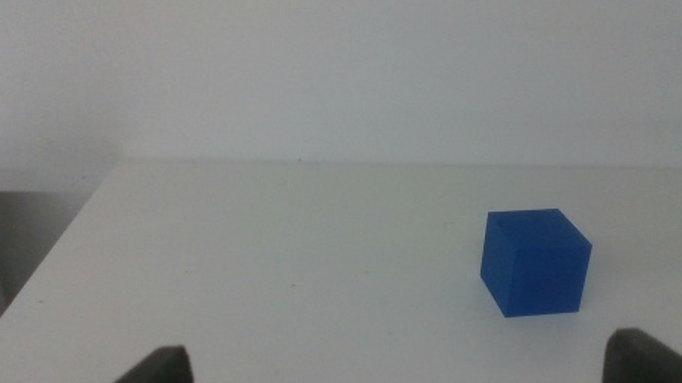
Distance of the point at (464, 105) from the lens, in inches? Roughly 25.3 in.
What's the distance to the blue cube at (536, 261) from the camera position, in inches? Roughly 16.3 in.
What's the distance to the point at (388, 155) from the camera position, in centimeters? Roughly 67.0 cm.
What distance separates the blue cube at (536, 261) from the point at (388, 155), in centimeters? Roughly 27.8 cm.
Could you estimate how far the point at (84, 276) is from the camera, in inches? Roughly 19.2 in.
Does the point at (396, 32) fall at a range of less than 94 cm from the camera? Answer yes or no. Yes.
